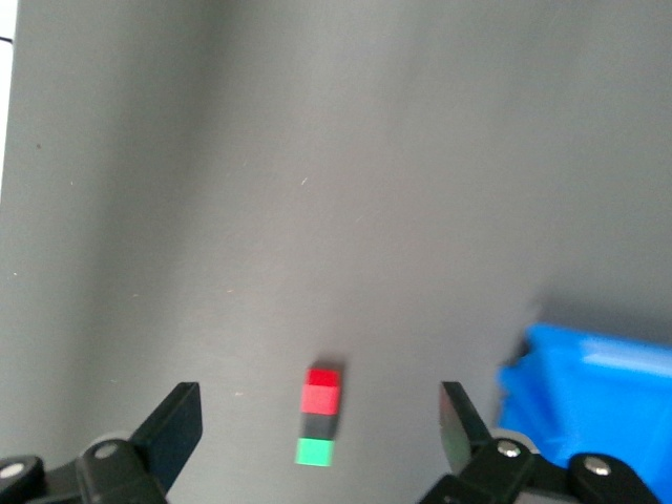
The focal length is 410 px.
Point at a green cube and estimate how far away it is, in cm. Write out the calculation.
Location: (313, 452)
Endpoints: (297, 450), (331, 454)
Span in the image = √((331 − 297)² + (454 − 450)²) = 34 px
Physical span ≈ 4.1 cm
Distance = focal length × physical span / span in the image = 410 × 4.1 / 34 = 49.4 cm
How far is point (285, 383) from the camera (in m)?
0.477
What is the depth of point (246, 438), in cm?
49.2
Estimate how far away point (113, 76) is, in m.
0.399
